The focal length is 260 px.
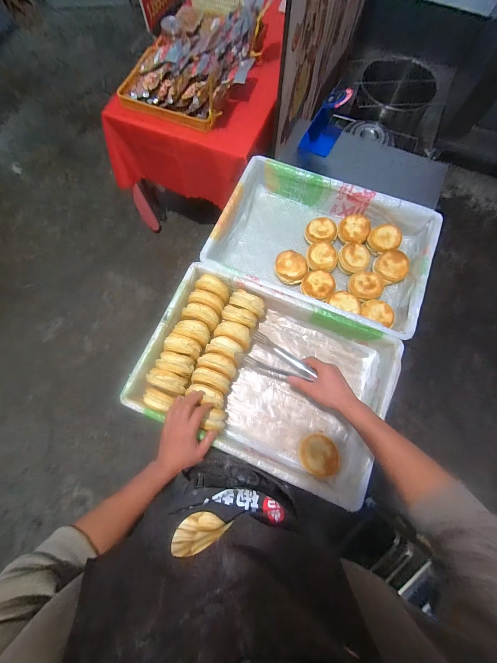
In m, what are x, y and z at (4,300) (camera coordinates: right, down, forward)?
(-1.637, -0.204, 1.717)

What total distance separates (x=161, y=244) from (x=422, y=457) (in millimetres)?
1869

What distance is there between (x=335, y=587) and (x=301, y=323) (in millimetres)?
586

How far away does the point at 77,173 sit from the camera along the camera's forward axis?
1998 millimetres

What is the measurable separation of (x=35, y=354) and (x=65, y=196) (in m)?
1.193

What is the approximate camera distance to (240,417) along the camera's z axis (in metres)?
0.706

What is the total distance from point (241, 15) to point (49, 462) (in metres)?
2.494

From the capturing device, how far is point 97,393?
1.560 meters

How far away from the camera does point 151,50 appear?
1.172 meters

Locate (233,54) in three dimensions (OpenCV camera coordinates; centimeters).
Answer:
(-6.9, -124.8, 115.7)

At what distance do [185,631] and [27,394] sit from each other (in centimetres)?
190.7

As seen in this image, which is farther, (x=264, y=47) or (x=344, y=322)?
(x=264, y=47)

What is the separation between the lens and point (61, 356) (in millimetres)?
1589

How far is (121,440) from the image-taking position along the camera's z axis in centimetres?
147.4

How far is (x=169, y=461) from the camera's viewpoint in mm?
534

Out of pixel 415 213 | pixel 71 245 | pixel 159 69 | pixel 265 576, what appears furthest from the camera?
pixel 71 245

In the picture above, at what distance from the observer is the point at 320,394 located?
574 millimetres

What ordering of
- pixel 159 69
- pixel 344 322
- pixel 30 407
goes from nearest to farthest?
pixel 344 322, pixel 159 69, pixel 30 407

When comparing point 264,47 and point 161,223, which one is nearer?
point 264,47

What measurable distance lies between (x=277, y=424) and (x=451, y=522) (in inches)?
15.70

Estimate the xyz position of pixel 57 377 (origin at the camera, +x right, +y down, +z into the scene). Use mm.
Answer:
(-1168, 280, 1570)

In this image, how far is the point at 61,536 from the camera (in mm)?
380

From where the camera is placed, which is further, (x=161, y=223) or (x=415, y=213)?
(x=161, y=223)
